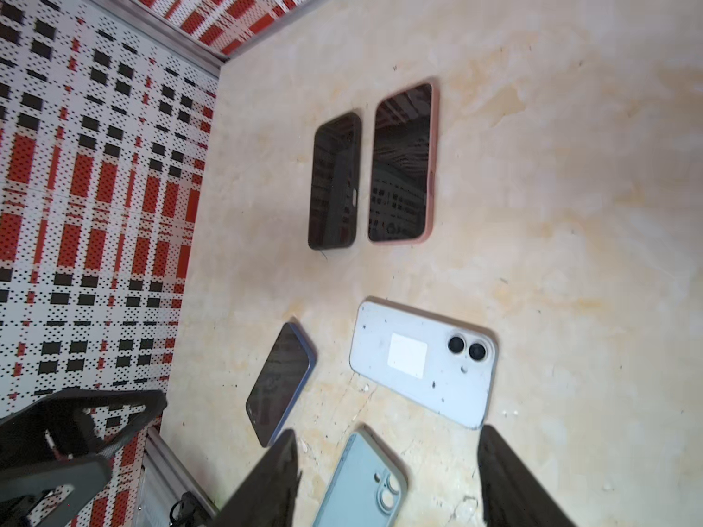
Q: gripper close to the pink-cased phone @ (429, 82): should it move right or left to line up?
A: right
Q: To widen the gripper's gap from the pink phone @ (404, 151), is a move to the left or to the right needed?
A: left
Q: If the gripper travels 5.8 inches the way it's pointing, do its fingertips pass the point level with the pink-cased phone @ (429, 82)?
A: no
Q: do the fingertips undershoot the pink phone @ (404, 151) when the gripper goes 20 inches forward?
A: no
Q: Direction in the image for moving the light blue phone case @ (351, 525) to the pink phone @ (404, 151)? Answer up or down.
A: up
